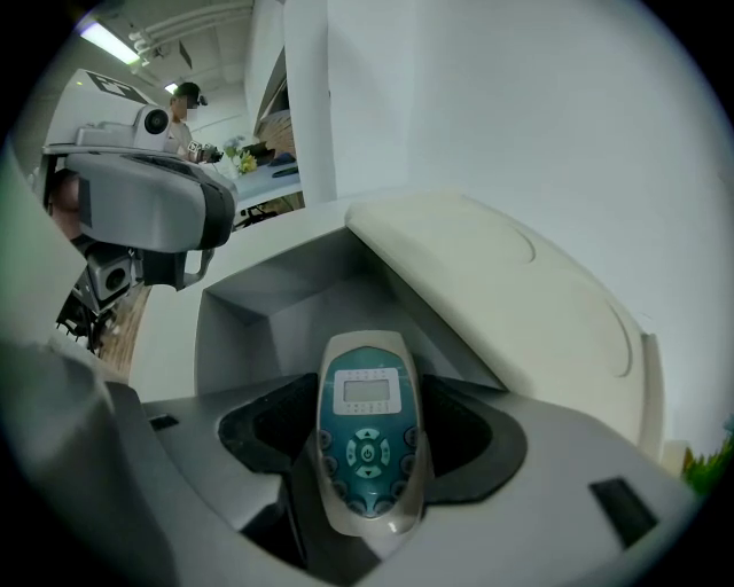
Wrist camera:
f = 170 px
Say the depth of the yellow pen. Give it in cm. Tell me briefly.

I can't find the yellow pen in this picture.

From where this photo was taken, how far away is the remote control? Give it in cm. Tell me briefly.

It's about 6.5 centimeters away.

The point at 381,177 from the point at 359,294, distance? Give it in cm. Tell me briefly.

36.6 centimeters

